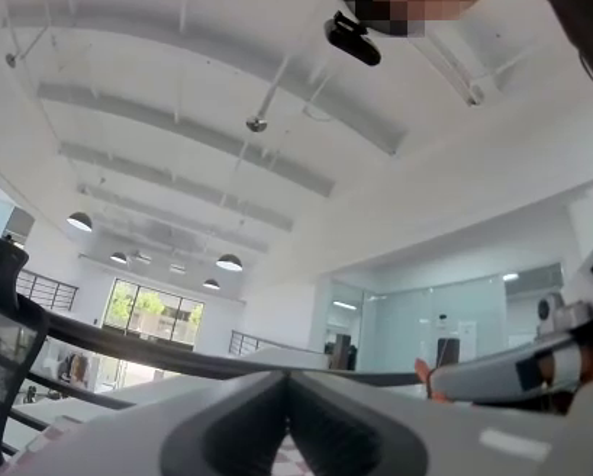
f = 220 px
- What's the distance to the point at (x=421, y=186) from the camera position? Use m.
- The distance from the camera to the point at (x=421, y=186) is 2.28 metres.
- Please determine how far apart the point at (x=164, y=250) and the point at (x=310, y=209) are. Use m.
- The distance separating the point at (x=164, y=250) and the point at (x=310, y=209) is roughly 4.17 metres.
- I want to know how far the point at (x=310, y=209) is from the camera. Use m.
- Measured from the camera, the point at (x=310, y=209) is 4.52 metres away.
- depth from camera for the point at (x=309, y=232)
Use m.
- From the lens, the point at (x=309, y=232) is about 4.27 metres away.
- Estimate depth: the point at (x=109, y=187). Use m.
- From where the picture was taken, the point at (x=109, y=187) is about 4.05 metres away.
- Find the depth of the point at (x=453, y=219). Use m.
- Looking through the camera, the point at (x=453, y=219) is about 1.83 metres away.
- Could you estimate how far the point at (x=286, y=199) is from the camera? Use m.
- Seen from the camera, the point at (x=286, y=199) lies at a depth of 4.31 metres.
